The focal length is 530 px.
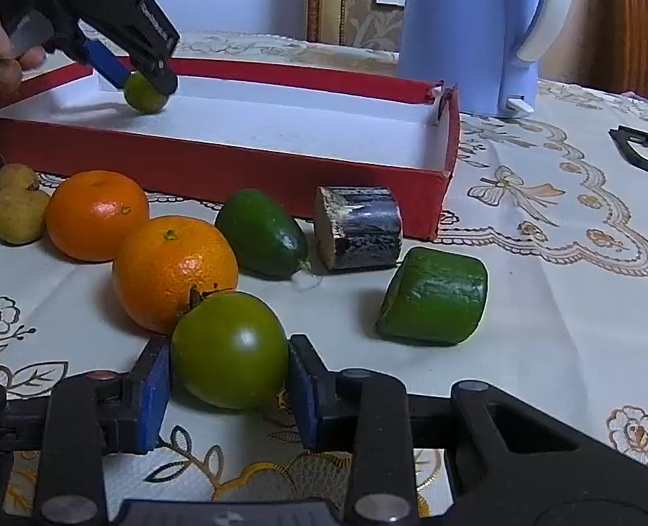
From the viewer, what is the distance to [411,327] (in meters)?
0.183

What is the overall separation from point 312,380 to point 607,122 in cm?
55.1

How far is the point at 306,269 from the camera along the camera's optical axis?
226mm

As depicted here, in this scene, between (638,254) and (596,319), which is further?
(638,254)

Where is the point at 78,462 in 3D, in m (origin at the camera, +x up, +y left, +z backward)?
(-0.028, 0.033, -0.065)

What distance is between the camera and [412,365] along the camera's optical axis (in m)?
0.180

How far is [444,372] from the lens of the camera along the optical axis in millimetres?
177

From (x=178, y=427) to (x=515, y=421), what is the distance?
95 mm

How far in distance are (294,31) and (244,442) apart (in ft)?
3.454

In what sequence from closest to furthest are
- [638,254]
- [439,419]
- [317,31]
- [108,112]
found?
[439,419], [638,254], [108,112], [317,31]

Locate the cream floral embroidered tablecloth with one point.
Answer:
(554, 321)

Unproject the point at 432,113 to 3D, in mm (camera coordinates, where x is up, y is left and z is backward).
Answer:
(115, -88, -404)

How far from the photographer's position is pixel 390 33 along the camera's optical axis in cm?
97.3

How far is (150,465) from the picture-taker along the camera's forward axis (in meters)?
0.135

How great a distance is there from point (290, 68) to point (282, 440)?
0.341 meters

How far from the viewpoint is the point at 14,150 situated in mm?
283

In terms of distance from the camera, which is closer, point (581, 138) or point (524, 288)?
point (524, 288)

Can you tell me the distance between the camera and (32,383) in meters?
0.152
